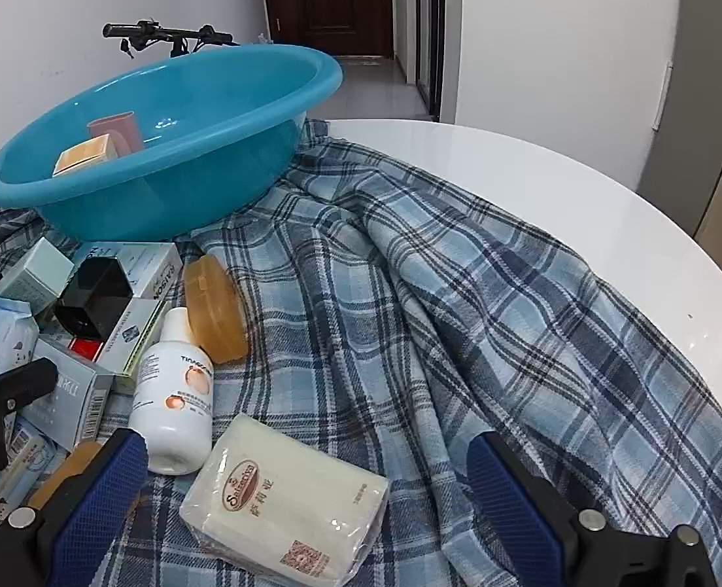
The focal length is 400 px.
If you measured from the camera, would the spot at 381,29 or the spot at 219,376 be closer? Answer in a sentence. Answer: Comparing the spot at 381,29 and the spot at 219,376, the smaller distance from the camera belongs to the spot at 219,376.
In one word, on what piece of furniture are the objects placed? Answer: Table
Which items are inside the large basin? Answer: A pink object and a small light orange and white box are inside the basin.
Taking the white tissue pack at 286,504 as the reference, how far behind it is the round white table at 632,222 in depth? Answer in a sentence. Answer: The extra depth of the round white table at 632,222 over the white tissue pack at 286,504 is 197 mm.
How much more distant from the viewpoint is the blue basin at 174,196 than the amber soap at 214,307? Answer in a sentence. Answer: Depth-wise, the blue basin at 174,196 exceeds the amber soap at 214,307 by 51 mm.
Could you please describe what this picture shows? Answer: The picture shows a robotic gripper above a round white table partly covered with plaid fabric, on which there are a large basin, a bottle, a wrapped package and several small boxes.
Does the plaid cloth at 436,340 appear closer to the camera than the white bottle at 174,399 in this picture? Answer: No
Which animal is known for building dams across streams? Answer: The beaver is known for building dams across streams.
